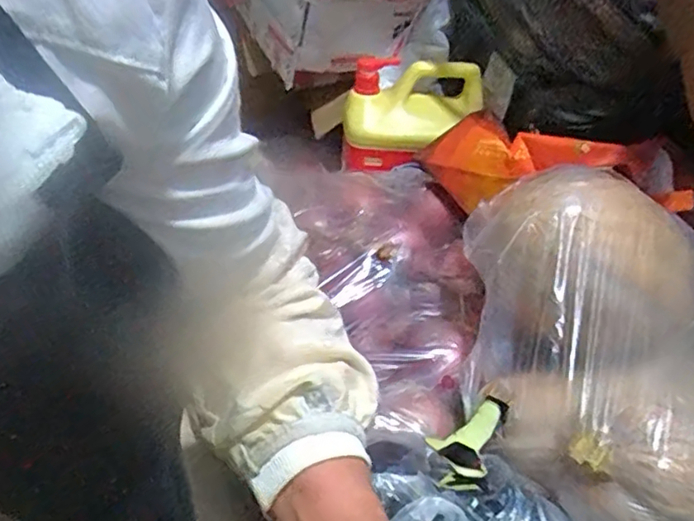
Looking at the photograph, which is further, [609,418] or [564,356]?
[564,356]

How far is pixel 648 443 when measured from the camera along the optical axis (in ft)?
1.34

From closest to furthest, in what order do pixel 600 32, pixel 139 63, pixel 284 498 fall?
1. pixel 139 63
2. pixel 284 498
3. pixel 600 32

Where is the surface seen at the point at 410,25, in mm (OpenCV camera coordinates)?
(102, -378, 980)

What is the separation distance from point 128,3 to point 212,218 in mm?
121

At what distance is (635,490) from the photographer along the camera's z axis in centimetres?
40.1

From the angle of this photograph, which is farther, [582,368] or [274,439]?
[582,368]

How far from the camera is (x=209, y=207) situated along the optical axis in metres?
0.28

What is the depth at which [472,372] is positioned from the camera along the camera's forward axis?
592mm

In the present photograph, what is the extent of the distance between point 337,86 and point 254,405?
0.79 meters

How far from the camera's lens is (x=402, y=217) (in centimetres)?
72.2

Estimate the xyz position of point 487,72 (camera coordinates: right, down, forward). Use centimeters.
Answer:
(20.8, -27.7, 89.9)

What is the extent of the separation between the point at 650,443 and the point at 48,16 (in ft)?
1.38

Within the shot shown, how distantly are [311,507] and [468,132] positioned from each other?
1.725 ft

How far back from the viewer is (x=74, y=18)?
174mm

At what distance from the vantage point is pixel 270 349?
33.9 centimetres

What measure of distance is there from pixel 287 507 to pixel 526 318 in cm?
30.1

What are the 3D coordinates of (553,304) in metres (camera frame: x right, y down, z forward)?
(0.173, 0.037, 0.511)

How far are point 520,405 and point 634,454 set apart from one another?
12.6 cm

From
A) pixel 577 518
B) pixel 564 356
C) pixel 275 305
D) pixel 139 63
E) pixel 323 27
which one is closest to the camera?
pixel 139 63

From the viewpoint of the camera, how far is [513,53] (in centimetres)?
86.9

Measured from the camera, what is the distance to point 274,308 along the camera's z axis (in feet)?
1.19

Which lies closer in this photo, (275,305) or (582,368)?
(275,305)
